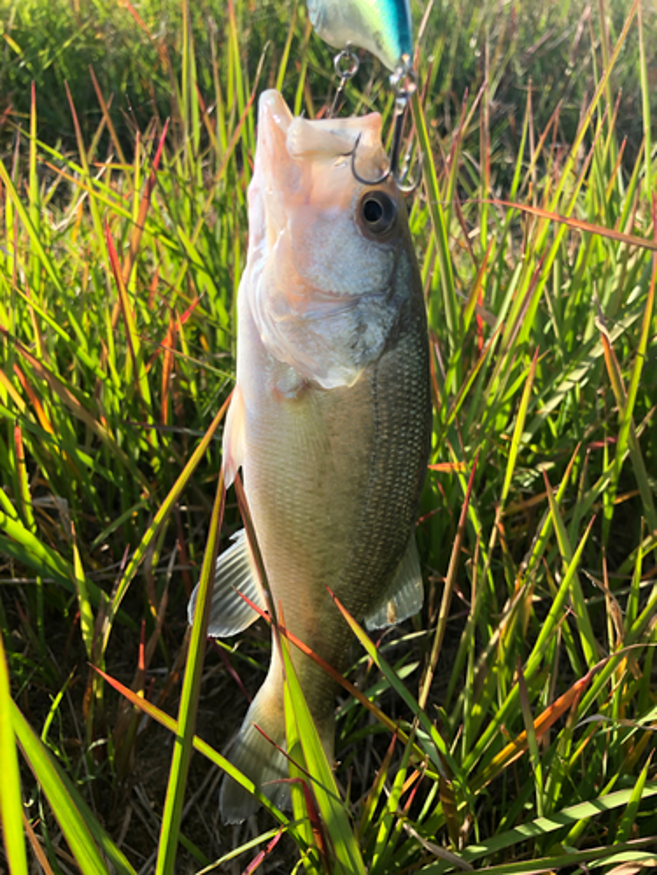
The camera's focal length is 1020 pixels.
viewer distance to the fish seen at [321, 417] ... 14.2 inches
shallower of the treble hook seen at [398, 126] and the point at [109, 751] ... the treble hook seen at [398, 126]
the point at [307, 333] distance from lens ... 14.5 inches
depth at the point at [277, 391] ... 14.4 inches
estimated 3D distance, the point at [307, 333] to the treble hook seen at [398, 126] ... 3.1 inches
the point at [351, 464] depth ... 14.2 inches
